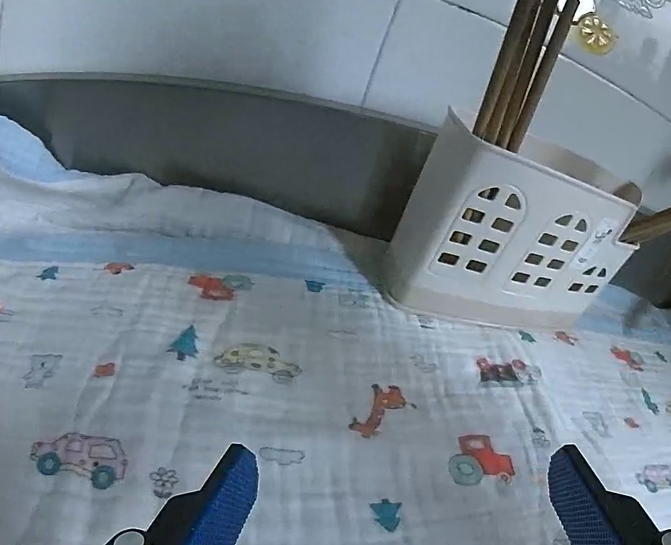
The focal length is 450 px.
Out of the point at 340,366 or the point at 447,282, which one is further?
the point at 447,282

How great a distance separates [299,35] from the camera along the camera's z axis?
30.8 cm

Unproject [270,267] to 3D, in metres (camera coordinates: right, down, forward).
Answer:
(-0.048, -0.004, 0.327)

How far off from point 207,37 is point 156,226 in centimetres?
14.9

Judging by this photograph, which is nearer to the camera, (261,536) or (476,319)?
(261,536)

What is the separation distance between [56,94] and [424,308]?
1.128ft

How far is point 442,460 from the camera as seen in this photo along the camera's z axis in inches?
8.84

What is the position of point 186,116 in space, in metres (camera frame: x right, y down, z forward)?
(-0.116, -0.121, 0.317)

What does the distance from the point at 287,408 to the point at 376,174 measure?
209 millimetres

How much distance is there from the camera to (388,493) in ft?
0.661

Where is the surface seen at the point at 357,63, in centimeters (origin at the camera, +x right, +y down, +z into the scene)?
(1.2, -16.6, 32.6)

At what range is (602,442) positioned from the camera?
0.260 metres

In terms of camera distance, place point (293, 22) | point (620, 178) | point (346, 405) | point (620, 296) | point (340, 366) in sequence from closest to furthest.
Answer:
1. point (346, 405)
2. point (340, 366)
3. point (293, 22)
4. point (620, 178)
5. point (620, 296)

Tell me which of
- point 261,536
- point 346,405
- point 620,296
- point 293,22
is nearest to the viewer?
point 261,536

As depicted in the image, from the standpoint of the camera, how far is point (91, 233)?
30.8 cm

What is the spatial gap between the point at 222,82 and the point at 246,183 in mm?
86

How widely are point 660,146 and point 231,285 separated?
17.86 inches

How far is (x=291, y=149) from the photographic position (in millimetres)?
342

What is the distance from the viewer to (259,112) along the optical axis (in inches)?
12.69

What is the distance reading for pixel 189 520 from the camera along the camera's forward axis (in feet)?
0.250

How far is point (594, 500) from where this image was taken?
2.78 inches

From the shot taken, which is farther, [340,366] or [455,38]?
[455,38]

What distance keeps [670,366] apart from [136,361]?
491 millimetres
